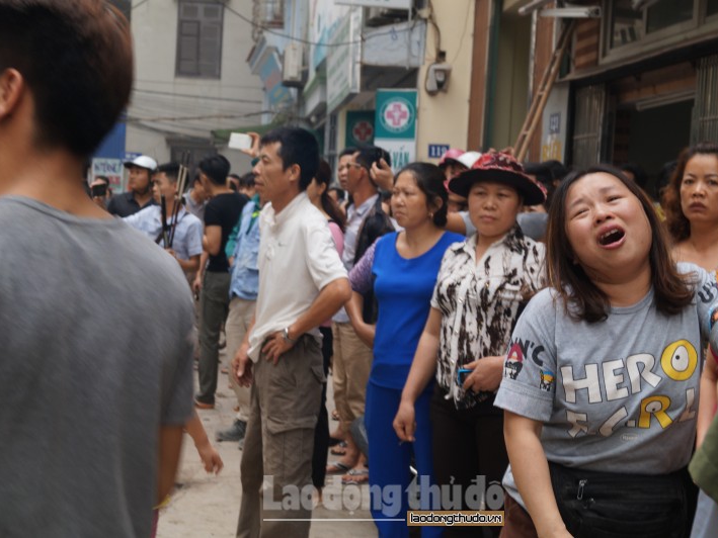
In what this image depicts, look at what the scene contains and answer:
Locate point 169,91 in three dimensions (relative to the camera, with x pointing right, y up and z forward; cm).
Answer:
(-753, 707, 4017)

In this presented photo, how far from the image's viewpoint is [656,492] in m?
3.01

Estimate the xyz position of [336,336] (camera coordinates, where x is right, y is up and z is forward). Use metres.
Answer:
(-0.18, -0.54, 8.05)

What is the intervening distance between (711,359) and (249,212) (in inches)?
230

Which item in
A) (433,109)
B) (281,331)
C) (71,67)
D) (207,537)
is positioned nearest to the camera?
(71,67)

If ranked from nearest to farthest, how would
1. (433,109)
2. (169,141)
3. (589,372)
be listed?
(589,372), (433,109), (169,141)

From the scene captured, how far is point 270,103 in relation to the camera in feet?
112

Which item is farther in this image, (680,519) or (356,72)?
(356,72)

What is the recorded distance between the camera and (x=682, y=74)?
30.5 ft

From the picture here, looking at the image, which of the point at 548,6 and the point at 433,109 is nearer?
the point at 548,6

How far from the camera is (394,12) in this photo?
16488 mm

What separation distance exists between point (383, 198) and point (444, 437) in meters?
3.63

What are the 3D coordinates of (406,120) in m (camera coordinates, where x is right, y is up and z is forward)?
(0.65, 2.04, 13.88)

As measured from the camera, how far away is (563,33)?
11789 mm

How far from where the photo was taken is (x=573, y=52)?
1176cm

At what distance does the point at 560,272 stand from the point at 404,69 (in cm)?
1402

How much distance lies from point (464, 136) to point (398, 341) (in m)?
10.9

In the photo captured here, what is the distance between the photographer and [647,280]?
3.11 metres

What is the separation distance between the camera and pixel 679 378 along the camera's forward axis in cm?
299

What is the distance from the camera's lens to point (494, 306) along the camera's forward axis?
4723mm

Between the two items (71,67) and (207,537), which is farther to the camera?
(207,537)

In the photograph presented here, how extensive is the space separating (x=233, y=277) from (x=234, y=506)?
224 centimetres

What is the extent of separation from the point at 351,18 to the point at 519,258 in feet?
45.1
